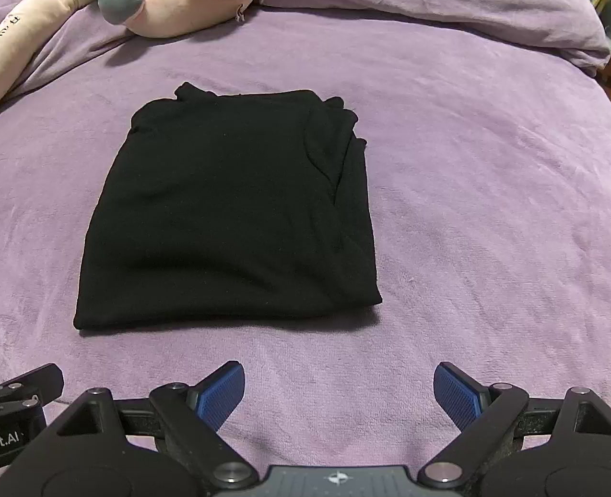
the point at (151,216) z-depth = 25.3 cm
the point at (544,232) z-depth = 25.5 cm
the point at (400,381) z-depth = 20.4 cm
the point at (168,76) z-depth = 45.9 cm
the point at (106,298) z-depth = 23.5 cm
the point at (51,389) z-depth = 13.0 cm
